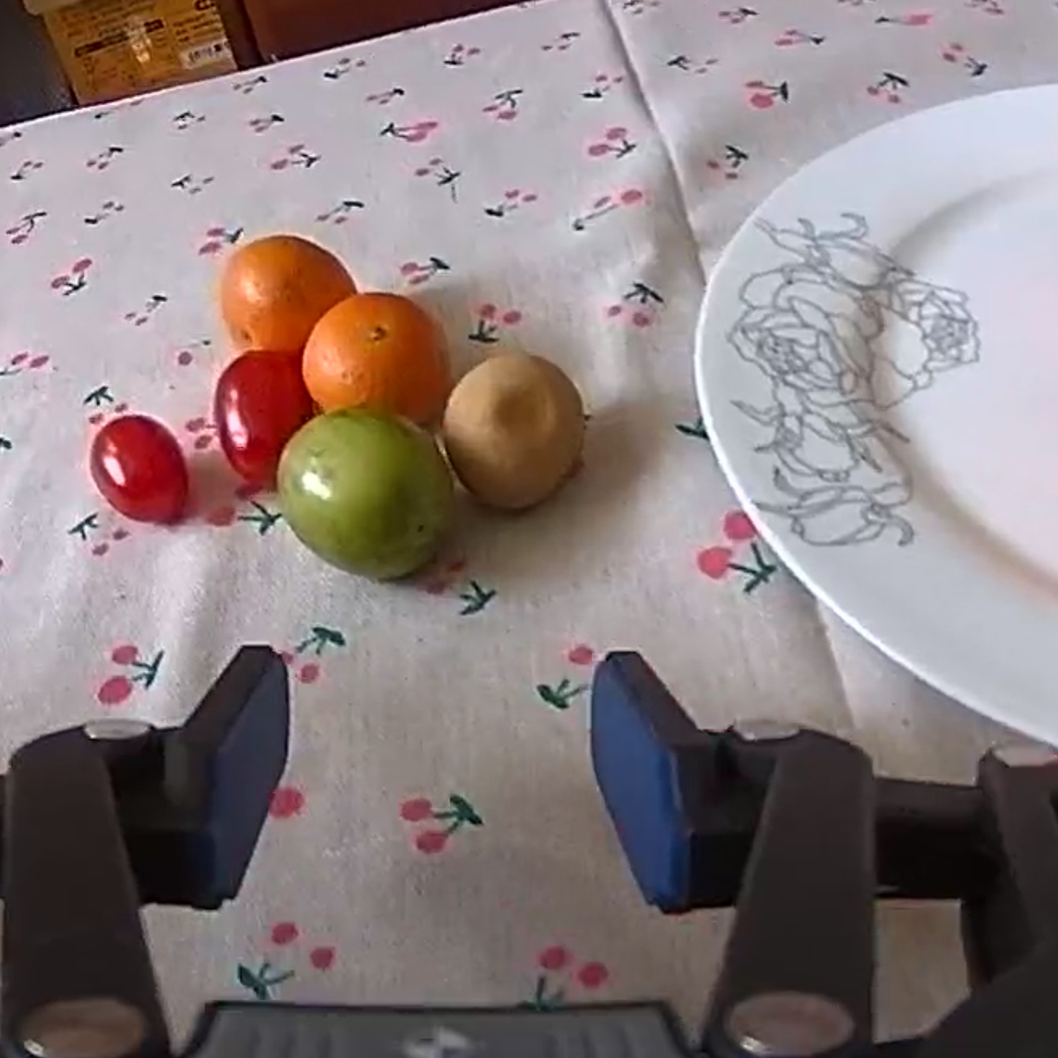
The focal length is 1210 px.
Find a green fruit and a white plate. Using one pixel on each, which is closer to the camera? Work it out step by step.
Green fruit: pixel (366, 492), depth ≈ 20.4 cm
White plate: pixel (1016, 570), depth ≈ 17.2 cm
Compare the depths: 17.2 < 20.4
Closer to the camera: white plate
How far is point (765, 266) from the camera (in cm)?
23.8
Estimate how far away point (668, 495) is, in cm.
21.2
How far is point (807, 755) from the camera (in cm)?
9.0
